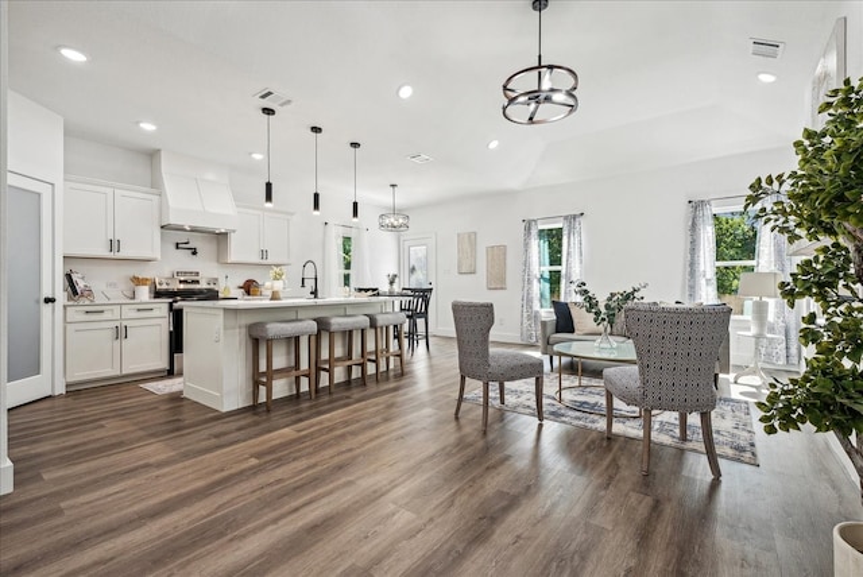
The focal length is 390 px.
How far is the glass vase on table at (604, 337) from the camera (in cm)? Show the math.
Edge pixels: (605, 322), (605, 348)
Physical span ~ 26.6 cm
Apparent span = 348 - 322 = 26 px
Depth = focal length * physical span / apparent span = 390 * 26.6 / 26 = 399.0 cm
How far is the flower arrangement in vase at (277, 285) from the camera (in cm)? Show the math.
Edge pixels: (277, 266), (277, 300)
Physical span ~ 36.4 cm
Apparent span = 300 - 266 = 34 px
Depth = focal length * physical span / apparent span = 390 * 36.4 / 34 = 417.5 cm
